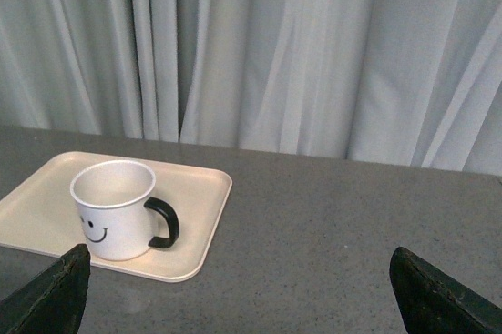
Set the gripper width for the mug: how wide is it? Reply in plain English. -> I'd estimate 3.4 inches.
